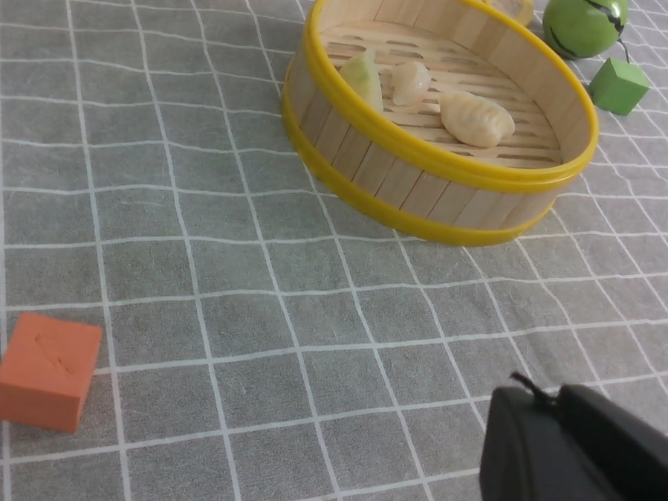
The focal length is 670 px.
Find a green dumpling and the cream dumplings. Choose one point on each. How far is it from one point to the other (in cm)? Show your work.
Green dumpling: pixel (362, 76), depth ≈ 46.9 cm
Cream dumplings: pixel (476, 120), depth ≈ 48.0 cm
Gap across the image ≈ 8.7 cm
Depth gap = 48.0 - 46.9 = 1.1 cm
Distance = √(gap across the image² + depth gap²) = √(8.7² + 1.1²) = 8.8 cm
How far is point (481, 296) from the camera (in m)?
0.45
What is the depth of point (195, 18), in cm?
54.4
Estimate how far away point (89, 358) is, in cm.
28.9
